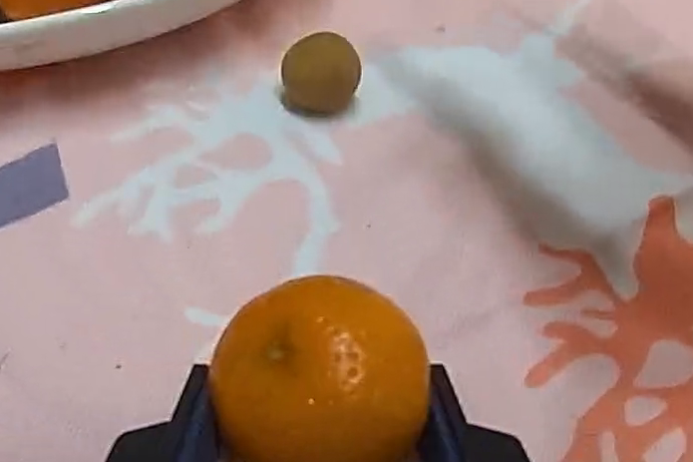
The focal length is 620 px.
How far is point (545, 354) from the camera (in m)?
0.140
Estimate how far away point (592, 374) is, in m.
0.135
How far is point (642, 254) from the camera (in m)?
0.160
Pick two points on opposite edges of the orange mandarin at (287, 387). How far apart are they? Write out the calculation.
Real size ≈ 3.9 cm
Edge pixels: (210, 391), (429, 382)
Apparent size = √((429 - 210)² + (391 - 382)²) = 219 px
